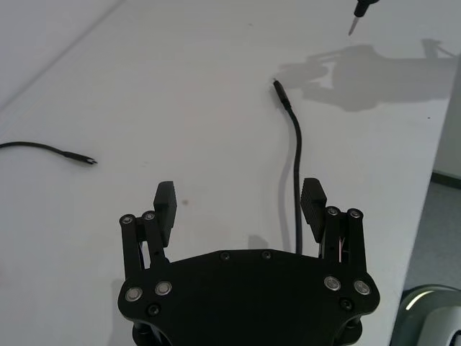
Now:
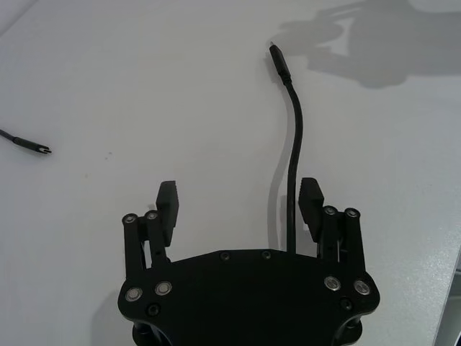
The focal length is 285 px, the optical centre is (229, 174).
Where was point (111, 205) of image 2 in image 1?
[150, 203]
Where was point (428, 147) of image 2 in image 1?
[401, 156]
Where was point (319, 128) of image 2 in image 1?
[315, 143]
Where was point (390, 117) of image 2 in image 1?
[370, 134]
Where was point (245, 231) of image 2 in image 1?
[262, 220]
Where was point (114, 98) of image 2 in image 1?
[146, 121]
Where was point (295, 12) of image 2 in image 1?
[290, 56]
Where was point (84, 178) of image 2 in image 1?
[126, 183]
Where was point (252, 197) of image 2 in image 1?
[265, 195]
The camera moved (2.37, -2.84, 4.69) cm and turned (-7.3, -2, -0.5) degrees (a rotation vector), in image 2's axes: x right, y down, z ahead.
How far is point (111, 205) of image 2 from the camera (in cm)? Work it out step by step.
Same point in image 1: (150, 203)
Lens distortion: small
Corrected for the turn = (150, 203) rotated by (7.3, 2, 0.5) degrees = (161, 166)
Shift in x = 161 - 111 = 50 px
Pixels from centre = 161 - 229 = -68 px
Depth = (focal length · move right - pixels from centre · move ahead) / shift = (285 · 2.37 - (-68) · 4.69) / 50 = (675.45 - (-318.92)) / 50 = 994.37 / 50 = 19.9 cm
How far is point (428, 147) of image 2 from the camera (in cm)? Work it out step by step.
Same point in image 1: (401, 156)
Lens distortion: small
Corrected for the turn = (401, 156) rotated by (7.3, 2, 0.5) degrees = (418, 120)
Shift in y = 120 - 147 = -27 px
Pixels from centre = 120 - 174 = -54 px
Depth = (focal length · move down - pixels from centre · move ahead) / shift = (285 · (-2.84) - (-54) · 4.69) / (-27) = (-809.4 - (-253.26)) / (-27) = -556.14 / (-27) = 20.6 cm
